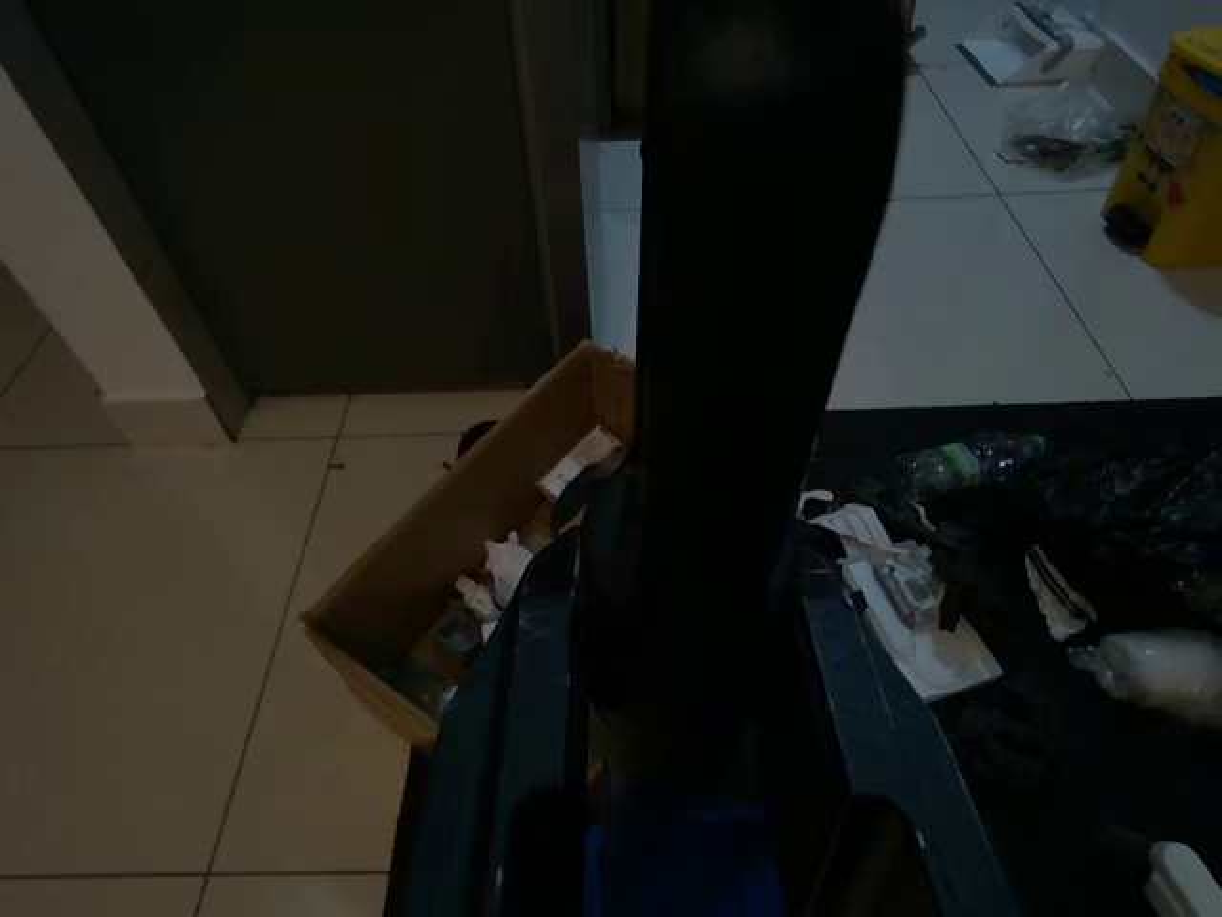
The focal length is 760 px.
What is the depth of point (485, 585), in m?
0.730
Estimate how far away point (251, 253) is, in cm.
82.1
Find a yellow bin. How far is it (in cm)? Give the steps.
Location: (1165, 201)
Opposite edges: (1162, 67), (1162, 266)
Span in pixels = 266 - 67 = 199 px
Actual span ≈ 26.1 cm
Distance = focal length * actual span / span in pixels = 760 * 26.1 / 199 = 99.7 cm
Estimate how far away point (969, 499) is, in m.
0.763
